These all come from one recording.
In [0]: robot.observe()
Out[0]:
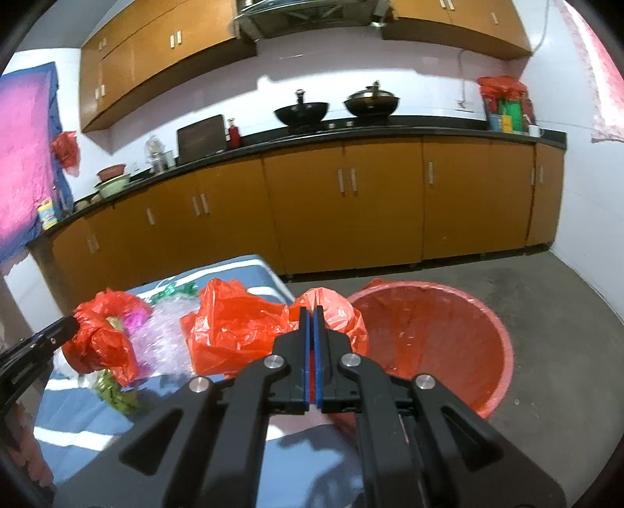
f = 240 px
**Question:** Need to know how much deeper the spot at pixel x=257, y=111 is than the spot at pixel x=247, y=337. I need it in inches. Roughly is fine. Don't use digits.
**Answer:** Fifty-one inches

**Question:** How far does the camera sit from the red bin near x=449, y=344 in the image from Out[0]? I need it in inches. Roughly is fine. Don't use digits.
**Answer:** Fourteen inches

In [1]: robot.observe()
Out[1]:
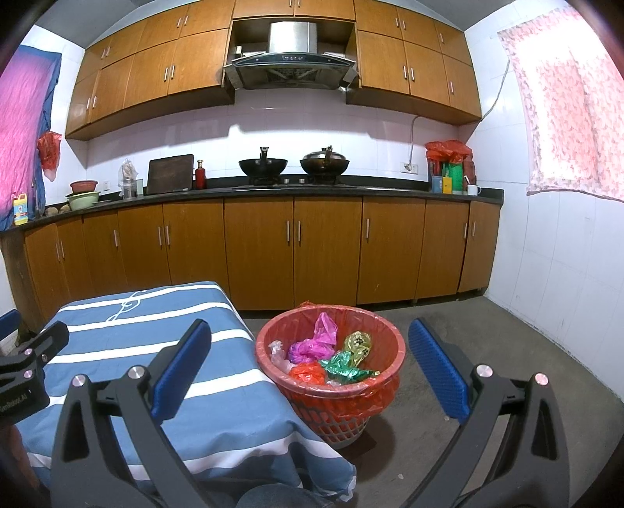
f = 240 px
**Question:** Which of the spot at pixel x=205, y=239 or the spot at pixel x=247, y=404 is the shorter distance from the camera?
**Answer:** The spot at pixel x=247, y=404

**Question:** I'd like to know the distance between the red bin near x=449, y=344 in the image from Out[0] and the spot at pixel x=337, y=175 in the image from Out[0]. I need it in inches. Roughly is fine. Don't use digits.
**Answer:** Thirty-five inches

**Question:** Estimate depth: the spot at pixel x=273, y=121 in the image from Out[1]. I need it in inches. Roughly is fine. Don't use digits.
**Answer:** Sixty-four inches

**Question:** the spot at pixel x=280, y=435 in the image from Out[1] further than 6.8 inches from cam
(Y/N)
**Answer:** Y

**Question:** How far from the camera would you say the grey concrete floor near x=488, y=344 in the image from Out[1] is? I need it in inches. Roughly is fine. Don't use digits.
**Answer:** Thirty-nine inches

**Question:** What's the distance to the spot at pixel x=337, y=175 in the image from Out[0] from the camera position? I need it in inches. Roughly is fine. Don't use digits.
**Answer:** Forty-two inches

